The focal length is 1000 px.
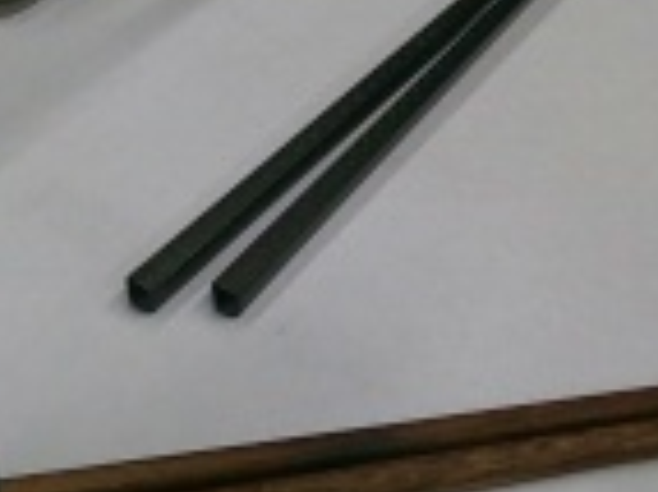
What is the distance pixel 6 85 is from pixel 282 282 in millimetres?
79

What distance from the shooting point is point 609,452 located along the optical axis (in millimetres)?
160

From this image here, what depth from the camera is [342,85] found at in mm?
226

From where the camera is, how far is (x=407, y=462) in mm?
156

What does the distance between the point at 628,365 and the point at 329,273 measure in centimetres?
5.7

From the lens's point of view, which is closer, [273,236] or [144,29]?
[273,236]

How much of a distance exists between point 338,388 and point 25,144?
84 mm

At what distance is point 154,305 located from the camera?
0.577 feet

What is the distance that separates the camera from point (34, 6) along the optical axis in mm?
237

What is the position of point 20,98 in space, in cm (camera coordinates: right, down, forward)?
(-6.4, -3.0, 21.4)

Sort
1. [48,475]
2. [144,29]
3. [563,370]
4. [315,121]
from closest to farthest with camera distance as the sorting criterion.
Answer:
[48,475]
[563,370]
[315,121]
[144,29]

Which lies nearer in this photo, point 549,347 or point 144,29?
point 549,347

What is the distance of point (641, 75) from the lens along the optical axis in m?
0.239

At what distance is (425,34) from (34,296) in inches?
4.23

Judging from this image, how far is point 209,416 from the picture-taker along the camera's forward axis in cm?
16.2

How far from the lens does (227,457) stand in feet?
0.505

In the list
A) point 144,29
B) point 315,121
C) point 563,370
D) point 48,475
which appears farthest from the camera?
point 144,29

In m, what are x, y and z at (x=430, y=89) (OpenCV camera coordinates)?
(0.022, -0.034, 0.222)

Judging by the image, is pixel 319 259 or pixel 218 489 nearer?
pixel 218 489

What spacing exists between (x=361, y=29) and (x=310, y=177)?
0.054 m

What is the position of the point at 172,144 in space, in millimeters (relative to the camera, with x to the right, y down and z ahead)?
(-31, -20, 208)

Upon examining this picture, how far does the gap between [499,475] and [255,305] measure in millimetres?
53

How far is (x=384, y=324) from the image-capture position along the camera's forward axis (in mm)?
178
